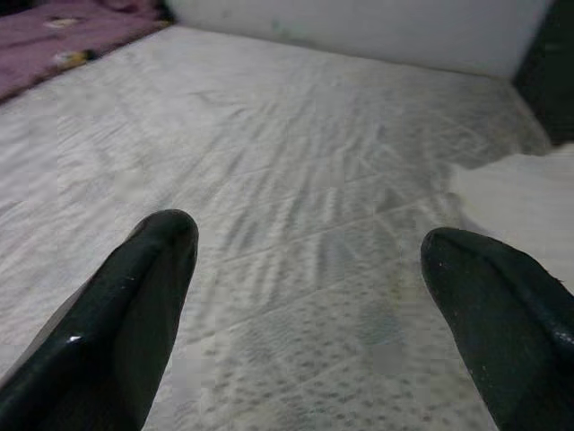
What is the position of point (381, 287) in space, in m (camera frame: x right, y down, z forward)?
(0.137, 0.108, 0.536)

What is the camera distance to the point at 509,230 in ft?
1.585

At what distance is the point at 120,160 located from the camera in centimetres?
70.9

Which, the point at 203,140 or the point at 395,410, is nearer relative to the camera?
the point at 395,410

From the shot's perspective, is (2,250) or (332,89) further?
(332,89)

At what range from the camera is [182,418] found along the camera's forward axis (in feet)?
1.245

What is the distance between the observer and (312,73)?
3.746ft

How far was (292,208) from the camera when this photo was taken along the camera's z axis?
2.121 ft

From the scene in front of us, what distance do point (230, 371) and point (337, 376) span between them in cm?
12.6

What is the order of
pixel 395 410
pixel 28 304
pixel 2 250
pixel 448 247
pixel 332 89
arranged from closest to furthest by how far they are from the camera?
pixel 448 247 → pixel 395 410 → pixel 28 304 → pixel 2 250 → pixel 332 89

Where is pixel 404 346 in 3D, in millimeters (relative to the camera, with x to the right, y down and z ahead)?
(149, 170, 469)

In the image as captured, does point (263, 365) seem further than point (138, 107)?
No

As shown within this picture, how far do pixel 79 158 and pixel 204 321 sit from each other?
0.456 metres

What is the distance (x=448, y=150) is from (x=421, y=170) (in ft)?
0.431

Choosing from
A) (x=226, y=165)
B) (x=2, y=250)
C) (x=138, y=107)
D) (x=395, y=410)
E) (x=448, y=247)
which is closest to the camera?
(x=448, y=247)

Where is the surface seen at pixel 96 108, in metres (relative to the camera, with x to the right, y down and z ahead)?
(-0.458, -0.254, 0.860)

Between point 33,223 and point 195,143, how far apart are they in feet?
1.100

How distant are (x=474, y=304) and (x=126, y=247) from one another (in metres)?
0.076

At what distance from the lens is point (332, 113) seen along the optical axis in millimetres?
944

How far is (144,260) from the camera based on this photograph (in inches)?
2.81

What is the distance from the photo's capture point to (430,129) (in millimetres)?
927

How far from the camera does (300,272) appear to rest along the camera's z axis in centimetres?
54.1

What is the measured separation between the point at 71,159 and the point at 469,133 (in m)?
0.924
